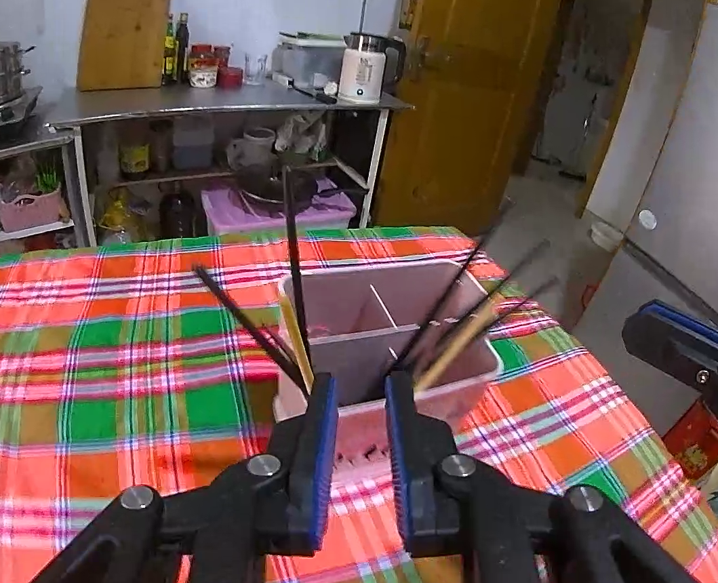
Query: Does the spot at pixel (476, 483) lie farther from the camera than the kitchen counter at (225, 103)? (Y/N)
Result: N.
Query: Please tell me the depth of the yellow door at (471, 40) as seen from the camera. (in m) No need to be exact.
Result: That's 1.42 meters.
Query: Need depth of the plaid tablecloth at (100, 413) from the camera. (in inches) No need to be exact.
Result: The plaid tablecloth at (100, 413) sits about 12 inches away.
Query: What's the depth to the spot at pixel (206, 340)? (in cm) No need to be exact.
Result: Maybe 39 centimeters.
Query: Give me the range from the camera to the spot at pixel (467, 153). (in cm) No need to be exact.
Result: Close to 181 centimeters.
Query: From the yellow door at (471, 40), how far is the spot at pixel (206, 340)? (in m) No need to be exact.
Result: My estimate is 1.60 meters.
